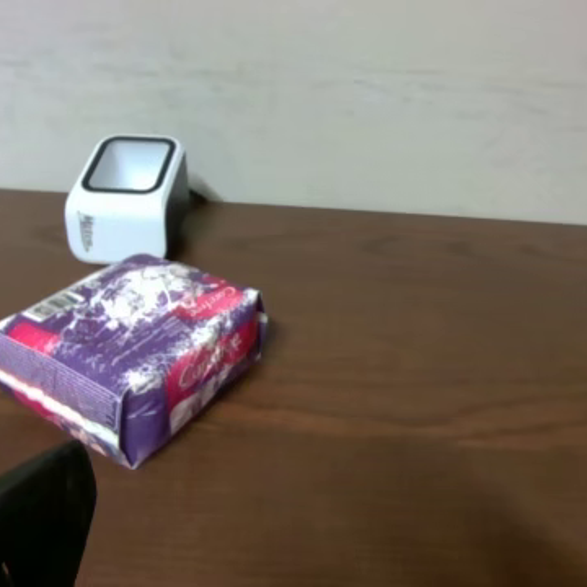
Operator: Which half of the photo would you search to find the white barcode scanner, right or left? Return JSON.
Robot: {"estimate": "left"}
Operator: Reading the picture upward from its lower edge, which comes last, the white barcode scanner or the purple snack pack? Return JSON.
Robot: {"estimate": "the white barcode scanner"}
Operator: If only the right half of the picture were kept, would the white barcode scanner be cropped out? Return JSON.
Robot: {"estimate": "yes"}
